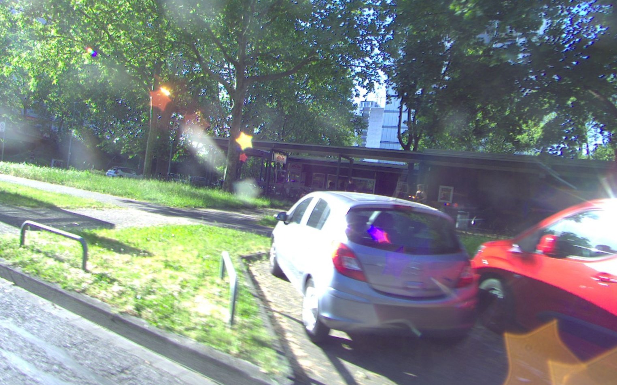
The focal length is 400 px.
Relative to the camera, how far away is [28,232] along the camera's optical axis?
5.97 meters

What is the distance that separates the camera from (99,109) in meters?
36.0

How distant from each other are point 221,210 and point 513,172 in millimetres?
15273

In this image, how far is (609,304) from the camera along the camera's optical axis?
3.68m

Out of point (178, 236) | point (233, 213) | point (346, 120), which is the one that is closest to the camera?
point (178, 236)

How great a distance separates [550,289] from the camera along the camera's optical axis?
4.28 meters

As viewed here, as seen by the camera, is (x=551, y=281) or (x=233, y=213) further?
(x=233, y=213)

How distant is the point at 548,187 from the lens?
20.5 meters

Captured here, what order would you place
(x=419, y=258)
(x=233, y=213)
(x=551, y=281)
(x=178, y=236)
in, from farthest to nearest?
(x=233, y=213) > (x=178, y=236) > (x=551, y=281) > (x=419, y=258)

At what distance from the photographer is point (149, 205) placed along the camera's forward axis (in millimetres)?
13534

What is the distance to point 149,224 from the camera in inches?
372

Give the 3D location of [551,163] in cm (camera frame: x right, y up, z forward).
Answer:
(965, 111, 1629)

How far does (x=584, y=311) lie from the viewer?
12.8 feet

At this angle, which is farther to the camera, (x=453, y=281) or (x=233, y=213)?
(x=233, y=213)

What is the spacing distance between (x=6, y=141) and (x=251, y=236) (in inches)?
2444

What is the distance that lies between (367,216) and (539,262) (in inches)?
80.6

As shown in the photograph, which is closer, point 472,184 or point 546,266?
point 546,266

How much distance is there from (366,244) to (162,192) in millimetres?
14317

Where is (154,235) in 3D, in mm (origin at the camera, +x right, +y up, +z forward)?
(-3069, -823, 7811)

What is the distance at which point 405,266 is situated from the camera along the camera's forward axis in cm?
370

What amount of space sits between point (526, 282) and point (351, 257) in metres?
2.29

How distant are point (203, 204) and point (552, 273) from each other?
42.4 feet

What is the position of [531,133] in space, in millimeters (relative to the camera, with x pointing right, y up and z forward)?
(24476, 6306, 45003)
